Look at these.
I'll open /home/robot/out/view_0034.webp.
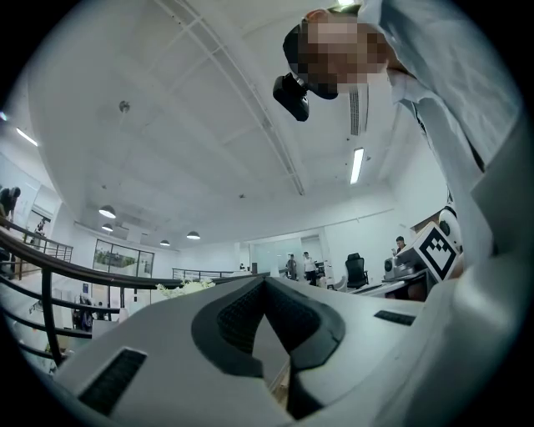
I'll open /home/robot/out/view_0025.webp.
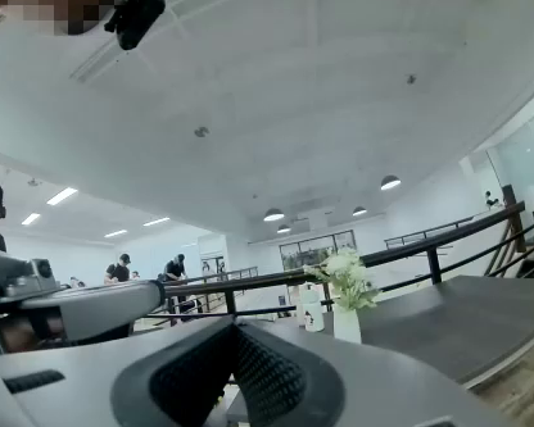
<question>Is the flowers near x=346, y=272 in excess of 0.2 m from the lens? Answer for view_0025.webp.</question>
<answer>yes</answer>
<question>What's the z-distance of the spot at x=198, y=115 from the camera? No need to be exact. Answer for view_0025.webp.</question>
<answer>2.9 m</answer>
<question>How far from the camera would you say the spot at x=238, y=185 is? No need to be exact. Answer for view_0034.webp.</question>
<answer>3.9 m</answer>
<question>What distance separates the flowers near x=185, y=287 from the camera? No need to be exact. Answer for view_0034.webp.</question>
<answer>0.3 m</answer>
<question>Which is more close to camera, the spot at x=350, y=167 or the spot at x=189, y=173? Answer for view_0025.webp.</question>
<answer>the spot at x=189, y=173</answer>
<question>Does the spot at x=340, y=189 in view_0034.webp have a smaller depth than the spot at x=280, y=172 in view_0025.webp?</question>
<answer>yes</answer>
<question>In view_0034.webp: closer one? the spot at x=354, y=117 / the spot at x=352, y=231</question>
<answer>the spot at x=354, y=117</answer>
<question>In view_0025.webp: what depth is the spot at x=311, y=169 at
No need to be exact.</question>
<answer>5.4 m</answer>
